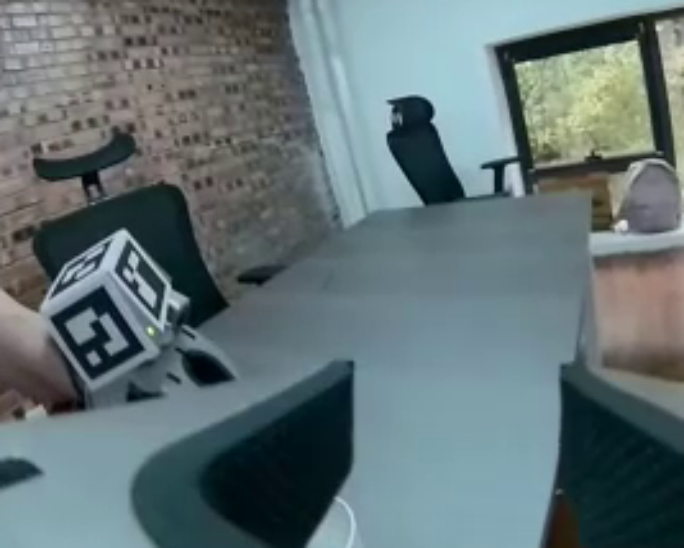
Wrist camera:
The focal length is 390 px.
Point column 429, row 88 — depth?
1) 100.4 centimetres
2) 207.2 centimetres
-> 2
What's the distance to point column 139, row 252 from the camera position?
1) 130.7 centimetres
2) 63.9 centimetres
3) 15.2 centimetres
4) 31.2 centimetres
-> 4
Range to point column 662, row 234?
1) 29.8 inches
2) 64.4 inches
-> 2
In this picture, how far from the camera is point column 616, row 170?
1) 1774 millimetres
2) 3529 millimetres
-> 1
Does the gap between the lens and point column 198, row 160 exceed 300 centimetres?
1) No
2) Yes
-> 1
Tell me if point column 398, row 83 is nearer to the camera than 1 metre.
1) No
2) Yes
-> 1
